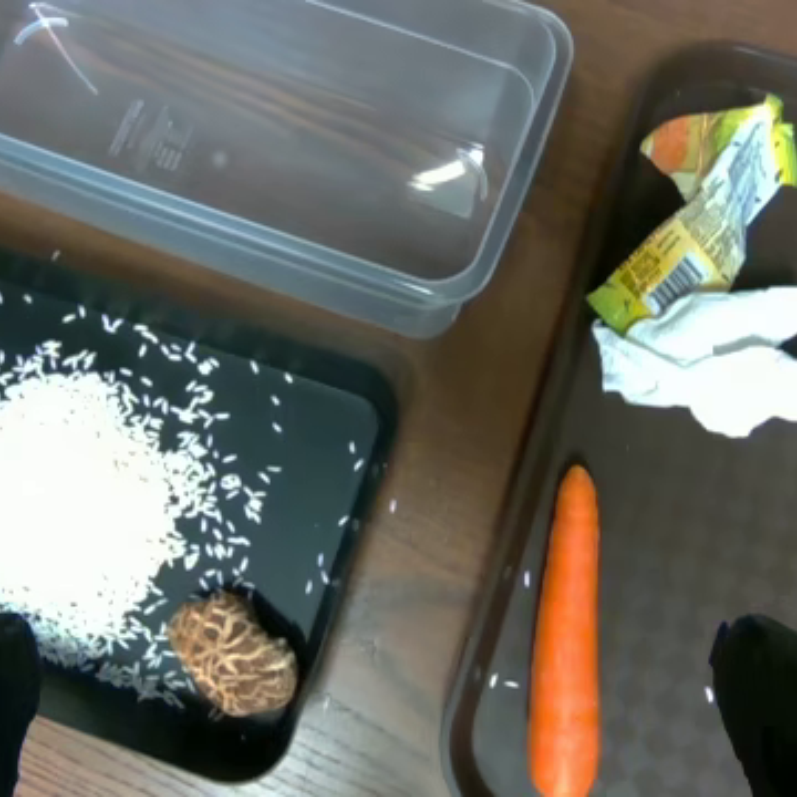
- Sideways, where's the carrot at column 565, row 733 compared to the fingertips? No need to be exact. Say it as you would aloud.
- right by eight centimetres
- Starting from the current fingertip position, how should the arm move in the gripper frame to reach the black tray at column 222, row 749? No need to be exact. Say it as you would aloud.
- left by seven centimetres; down by twenty-one centimetres; forward by fifteen centimetres
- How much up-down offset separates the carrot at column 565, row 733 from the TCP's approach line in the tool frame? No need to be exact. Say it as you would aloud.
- down by eighteen centimetres
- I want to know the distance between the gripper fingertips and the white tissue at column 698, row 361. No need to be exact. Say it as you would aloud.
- twenty-eight centimetres
